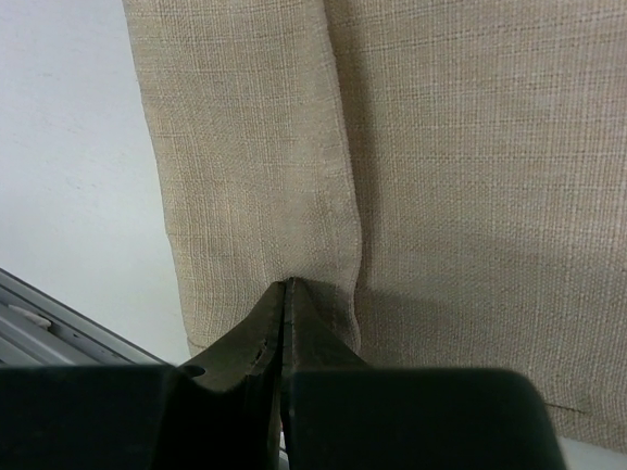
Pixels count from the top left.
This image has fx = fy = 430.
Which is farther from the spot the photo was taken from, the point at column 189, row 289 or the cloth at column 442, row 135? Answer in a sentence.

Of the point at column 189, row 289 and the cloth at column 442, row 135, the camera is farther from the point at column 189, row 289.

What's the z-distance of the point at column 80, row 18 from the camera in cm? Answer in a sentence.

In camera coordinates, the point at column 80, row 18 has a depth of 15.9 cm.

Work out which of the point at column 403, row 58 and the point at column 91, row 345 is closer to the camera. Answer in a sentence.

Of the point at column 403, row 58 and the point at column 91, row 345, the lower depth value goes to the point at column 403, row 58.

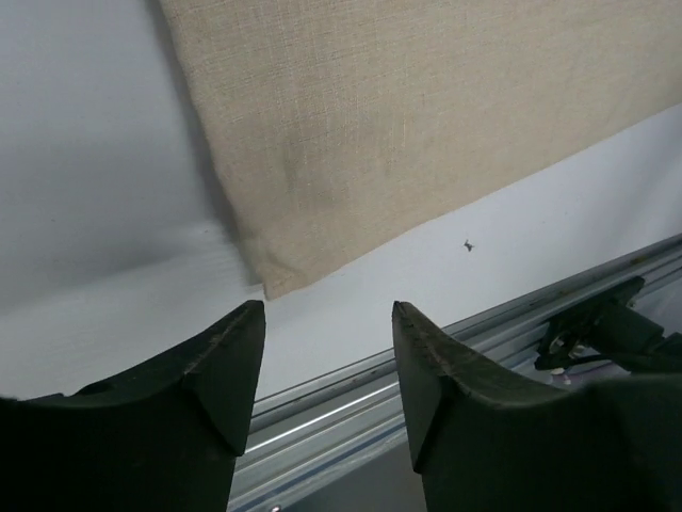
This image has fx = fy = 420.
Which is farther from the spot the photo was taken from, the napkin at column 405, row 117 or the point at column 472, row 240? Answer in a sentence.

Of the napkin at column 405, row 117 and the point at column 472, row 240, the camera is farther from the point at column 472, row 240.

What's the z-distance of the point at column 112, row 203 from the camera in cm? Answer in a sentence.

In camera coordinates, the point at column 112, row 203 has a depth of 13.9 cm.

Work out which of the point at column 359, row 366 and the point at column 593, row 186 is closer to the camera. Answer in a sentence.

Of the point at column 359, row 366 and the point at column 593, row 186, the lower depth value goes to the point at column 359, row 366.

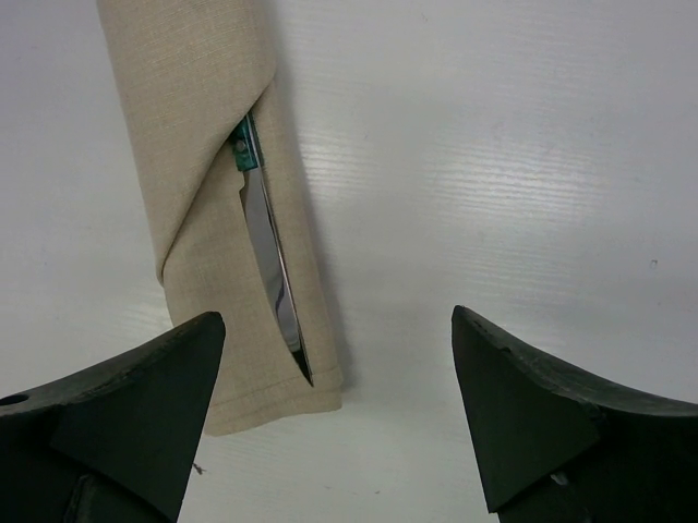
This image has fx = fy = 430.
What's the z-distance of the napkin case at column 196, row 131 from the camera in cm? Answer in a sentence.

In camera coordinates, the napkin case at column 196, row 131 has a depth of 21.3 cm.

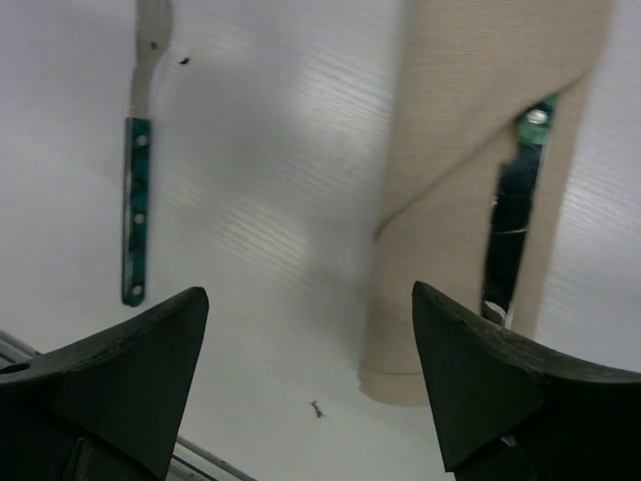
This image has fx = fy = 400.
What's the z-distance of the napkin at column 471, row 170 from the camera in cm? Answer in a sentence.

In camera coordinates, the napkin at column 471, row 170 has a depth of 18.2 cm.

